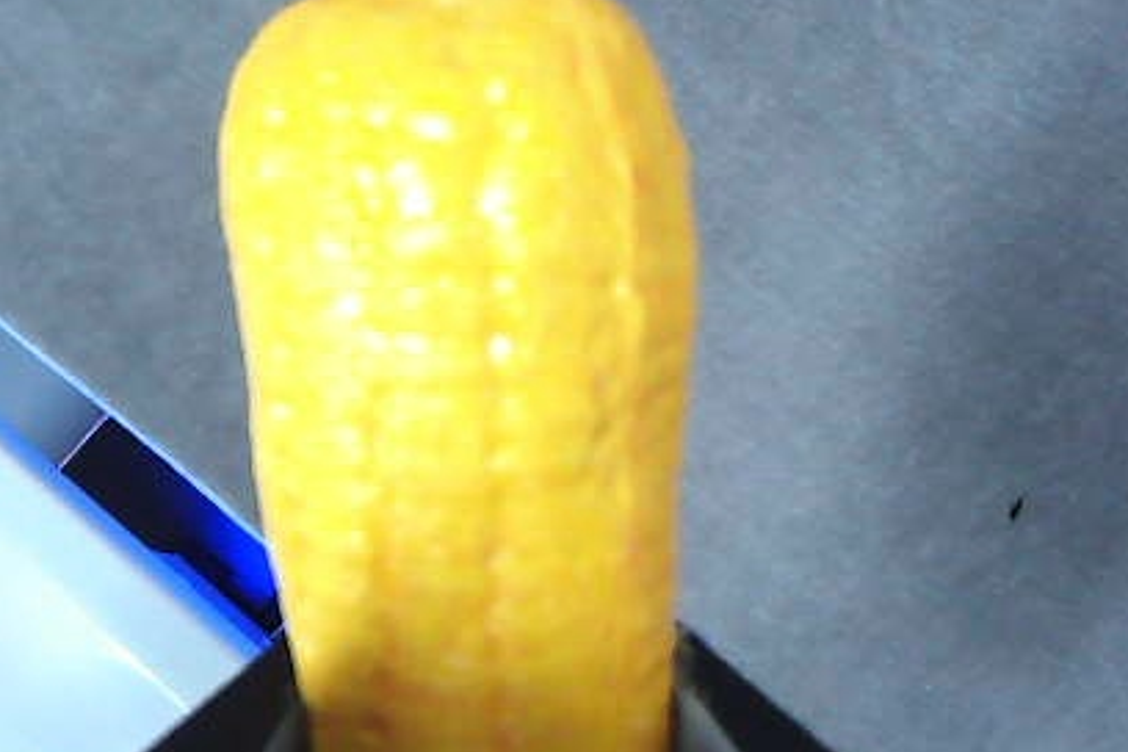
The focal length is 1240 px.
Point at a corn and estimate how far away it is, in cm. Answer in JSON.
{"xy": [457, 205], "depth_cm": 9.2}
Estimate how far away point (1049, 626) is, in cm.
31.8
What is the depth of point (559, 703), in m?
0.103
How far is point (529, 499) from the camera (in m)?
0.098
